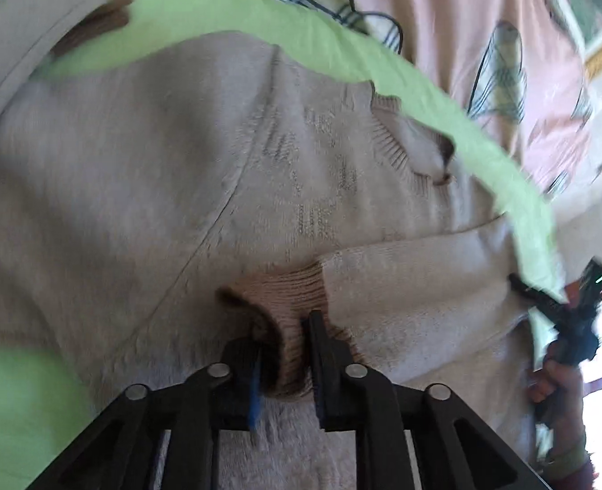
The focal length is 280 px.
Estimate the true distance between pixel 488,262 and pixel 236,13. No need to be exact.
0.38 m
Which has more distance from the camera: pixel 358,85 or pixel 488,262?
pixel 488,262
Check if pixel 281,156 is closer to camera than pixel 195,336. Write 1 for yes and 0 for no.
0
